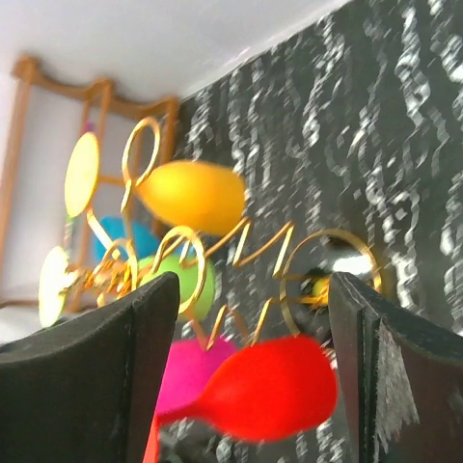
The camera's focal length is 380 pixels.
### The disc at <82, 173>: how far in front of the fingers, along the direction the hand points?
Around 18.5 centimetres.

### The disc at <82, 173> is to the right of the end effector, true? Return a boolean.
False

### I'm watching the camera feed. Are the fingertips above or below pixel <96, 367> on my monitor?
Above.

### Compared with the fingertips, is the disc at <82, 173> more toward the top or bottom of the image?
Top.

